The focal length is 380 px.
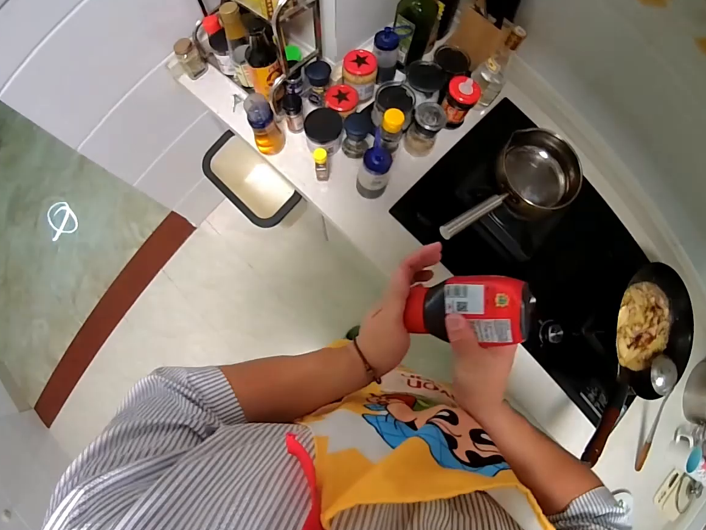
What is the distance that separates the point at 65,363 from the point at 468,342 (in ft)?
7.125

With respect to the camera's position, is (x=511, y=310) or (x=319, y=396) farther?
(x=319, y=396)

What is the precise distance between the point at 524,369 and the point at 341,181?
557mm

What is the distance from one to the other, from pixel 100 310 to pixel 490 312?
74.00 inches

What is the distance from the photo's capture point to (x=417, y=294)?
0.406m

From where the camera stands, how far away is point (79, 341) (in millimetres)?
1591

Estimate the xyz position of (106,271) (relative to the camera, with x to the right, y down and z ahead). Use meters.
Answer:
(-1.231, 0.013, 1.589)

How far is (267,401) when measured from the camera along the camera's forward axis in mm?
379

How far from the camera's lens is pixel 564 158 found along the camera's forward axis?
0.678m

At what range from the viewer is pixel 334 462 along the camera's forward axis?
262mm

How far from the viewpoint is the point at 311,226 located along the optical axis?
4.611 feet

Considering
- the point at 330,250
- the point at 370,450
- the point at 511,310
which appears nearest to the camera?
the point at 370,450

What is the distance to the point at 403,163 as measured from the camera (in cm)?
78.8

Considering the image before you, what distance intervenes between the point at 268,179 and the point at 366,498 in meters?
0.992

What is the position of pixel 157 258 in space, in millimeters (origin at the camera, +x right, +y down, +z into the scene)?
(-924, -44, 1612)

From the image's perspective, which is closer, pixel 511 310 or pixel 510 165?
pixel 511 310

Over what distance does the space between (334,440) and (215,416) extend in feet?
0.460

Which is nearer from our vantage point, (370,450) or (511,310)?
(370,450)

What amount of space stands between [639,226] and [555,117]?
14.58 inches

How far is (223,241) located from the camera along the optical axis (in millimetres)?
1586

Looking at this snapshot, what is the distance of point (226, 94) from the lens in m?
0.799

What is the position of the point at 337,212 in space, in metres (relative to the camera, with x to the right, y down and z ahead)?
(-0.033, -0.109, 0.787)

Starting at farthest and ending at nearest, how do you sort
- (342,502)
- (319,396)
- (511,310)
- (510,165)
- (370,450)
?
1. (510,165)
2. (319,396)
3. (511,310)
4. (370,450)
5. (342,502)
